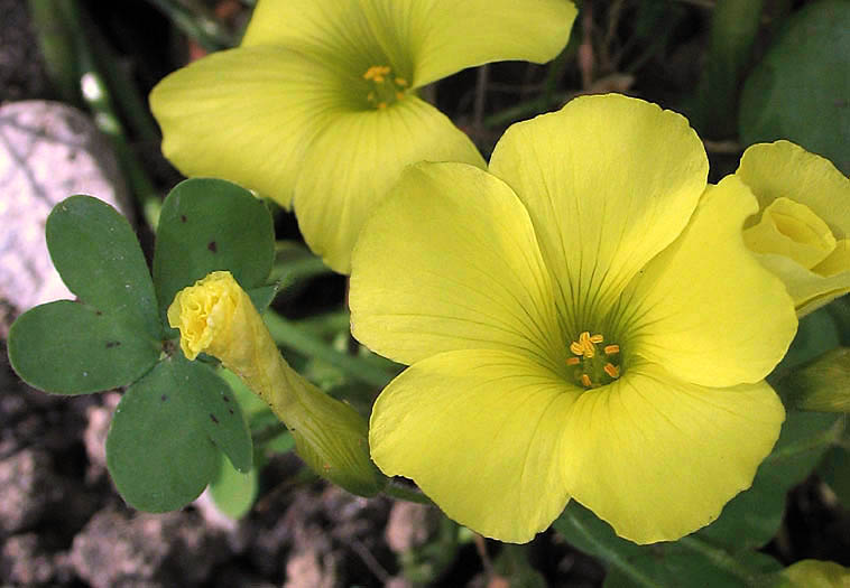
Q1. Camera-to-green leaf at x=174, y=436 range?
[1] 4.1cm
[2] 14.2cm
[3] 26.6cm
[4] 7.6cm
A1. 2

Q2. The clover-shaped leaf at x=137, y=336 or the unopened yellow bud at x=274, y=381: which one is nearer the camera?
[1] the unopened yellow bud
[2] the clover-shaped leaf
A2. 1

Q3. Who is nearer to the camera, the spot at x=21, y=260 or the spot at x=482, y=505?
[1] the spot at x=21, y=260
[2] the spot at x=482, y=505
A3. 2

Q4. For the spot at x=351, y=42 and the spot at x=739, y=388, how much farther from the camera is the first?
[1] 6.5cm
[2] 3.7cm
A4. 2

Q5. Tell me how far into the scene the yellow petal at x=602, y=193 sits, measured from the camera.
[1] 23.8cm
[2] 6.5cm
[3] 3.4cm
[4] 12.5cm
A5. 4

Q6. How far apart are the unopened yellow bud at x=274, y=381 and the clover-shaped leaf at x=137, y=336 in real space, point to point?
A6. 2.6cm.

